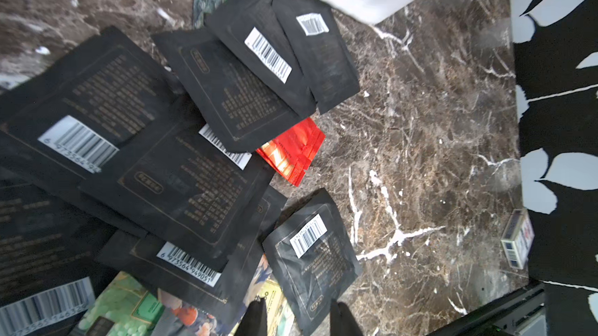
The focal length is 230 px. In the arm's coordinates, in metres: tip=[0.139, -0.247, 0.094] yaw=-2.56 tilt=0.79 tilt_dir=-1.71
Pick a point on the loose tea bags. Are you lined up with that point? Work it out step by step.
Loose tea bags: at (195, 181)
Where the gripper would land if lowered vertically: (247, 273)
Gap right in the image ~ -0.034 m
Gap up in the image ~ 0.055 m
Image right, in the arm's axes = (cos(yaw), sin(yaw)) = (cos(-2.56), sin(-2.56)) = (-0.836, -0.549)
Image up, in the arm's axes = (-sin(yaw), cos(yaw)) = (0.549, -0.836)
Move = gap right * image right + gap up * image up = -0.034 * (-0.836, -0.549) + 0.055 * (0.549, -0.836) = (0.059, -0.027) m
Goal = tip + move = (0.139, -0.247) + (0.059, -0.027) = (0.198, -0.274) m
Length of the move = sqrt(0.059**2 + (-0.027)**2) = 0.065 m
Lined up (within 0.02 m)? 0.065 >= 0.02, so no
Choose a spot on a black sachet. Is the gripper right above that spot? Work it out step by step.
Black sachet: at (312, 260)
Where the gripper would land if lowered vertically: (247, 273)
Gap right in the image ~ 0.057 m
Gap up in the image ~ 0.000 m
Image right, in the arm's axes = (cos(yaw), sin(yaw)) = (cos(-2.56), sin(-2.56)) = (-0.836, -0.549)
Image up, in the arm's axes = (-sin(yaw), cos(yaw)) = (0.549, -0.836)
Move = gap right * image right + gap up * image up = 0.057 * (-0.836, -0.549) + 0.000 * (0.549, -0.836) = (-0.048, -0.031) m
Goal = tip + move = (0.139, -0.247) + (-0.048, -0.031) = (0.091, -0.278) m
Length of the move = sqrt((-0.048)**2 + (-0.031)**2) = 0.057 m
Lined up (within 0.02 m)? 0.057 >= 0.02, so no
